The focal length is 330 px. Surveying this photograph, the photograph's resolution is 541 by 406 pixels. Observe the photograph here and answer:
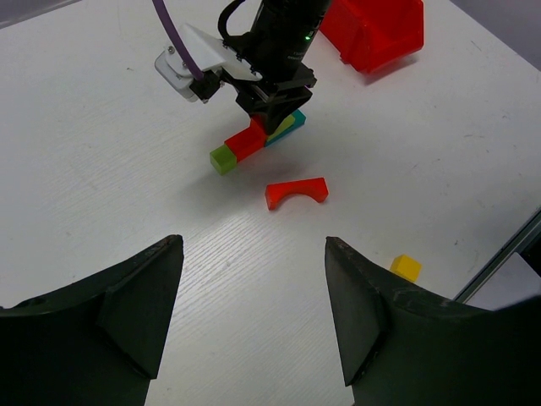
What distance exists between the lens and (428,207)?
0.454 m

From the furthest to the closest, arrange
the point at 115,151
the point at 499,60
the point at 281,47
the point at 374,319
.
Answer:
the point at 499,60
the point at 115,151
the point at 281,47
the point at 374,319

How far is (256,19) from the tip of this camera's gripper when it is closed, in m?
0.230

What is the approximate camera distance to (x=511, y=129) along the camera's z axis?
0.528 meters

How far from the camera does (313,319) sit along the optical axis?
0.380m

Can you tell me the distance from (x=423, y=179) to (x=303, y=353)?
293mm

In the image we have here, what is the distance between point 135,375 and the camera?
9.9cm

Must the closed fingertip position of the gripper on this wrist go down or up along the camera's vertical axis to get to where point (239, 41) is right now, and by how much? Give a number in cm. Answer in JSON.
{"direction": "up", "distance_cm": 16.7}

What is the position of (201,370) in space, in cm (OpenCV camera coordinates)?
(-6.6, 17.3, 34.6)

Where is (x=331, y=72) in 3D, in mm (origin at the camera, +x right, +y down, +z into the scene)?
(109, -215, 532)

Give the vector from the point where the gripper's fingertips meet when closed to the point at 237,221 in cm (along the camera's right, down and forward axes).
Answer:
(-2.8, 0.2, 26.7)

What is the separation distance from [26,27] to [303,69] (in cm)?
45.0

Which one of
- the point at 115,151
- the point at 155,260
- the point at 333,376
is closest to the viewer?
the point at 155,260

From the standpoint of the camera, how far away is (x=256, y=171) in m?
0.446

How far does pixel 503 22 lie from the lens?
0.629m

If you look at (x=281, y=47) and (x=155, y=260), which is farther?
(x=281, y=47)

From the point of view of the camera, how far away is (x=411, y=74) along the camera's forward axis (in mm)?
551

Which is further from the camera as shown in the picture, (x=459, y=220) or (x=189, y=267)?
(x=459, y=220)

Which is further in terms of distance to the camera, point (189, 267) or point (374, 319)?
point (189, 267)

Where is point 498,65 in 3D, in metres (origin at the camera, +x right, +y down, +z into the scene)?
(0.417, -0.251, 0.585)

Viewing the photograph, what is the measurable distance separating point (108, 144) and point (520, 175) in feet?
1.956

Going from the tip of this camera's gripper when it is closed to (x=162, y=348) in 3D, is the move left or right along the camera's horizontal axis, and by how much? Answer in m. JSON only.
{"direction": "left", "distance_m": 0.033}

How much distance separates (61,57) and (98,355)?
545mm

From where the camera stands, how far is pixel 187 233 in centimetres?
40.3

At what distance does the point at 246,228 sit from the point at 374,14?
45.0 centimetres

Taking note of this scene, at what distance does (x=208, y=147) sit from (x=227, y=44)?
0.581 feet

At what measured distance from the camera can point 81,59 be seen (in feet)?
1.595
